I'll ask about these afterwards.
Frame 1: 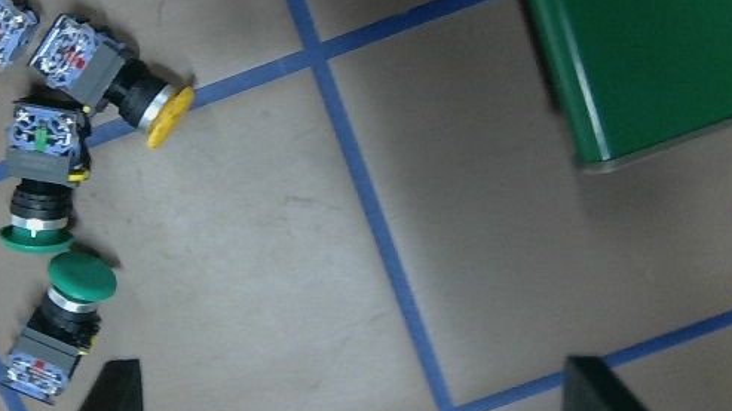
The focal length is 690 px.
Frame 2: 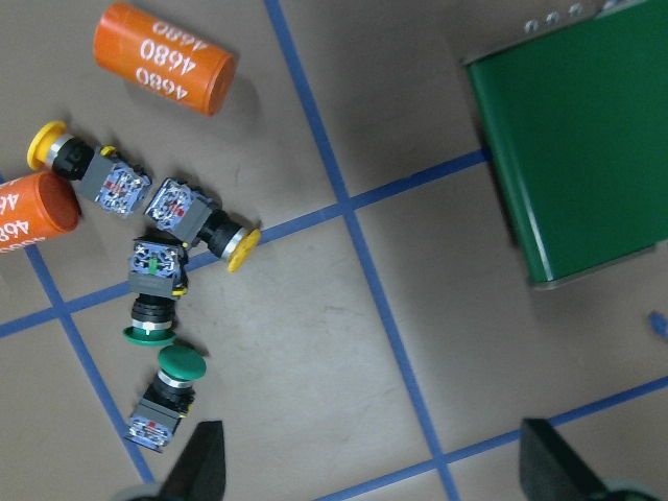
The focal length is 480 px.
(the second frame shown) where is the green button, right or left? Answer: left
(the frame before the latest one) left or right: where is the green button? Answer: left
